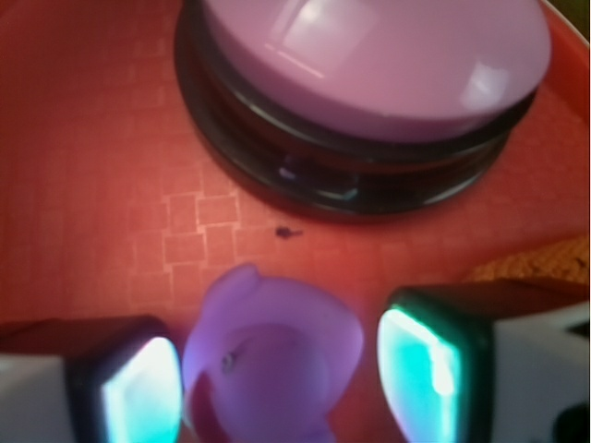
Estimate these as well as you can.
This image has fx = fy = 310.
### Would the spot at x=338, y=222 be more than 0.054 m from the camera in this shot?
yes

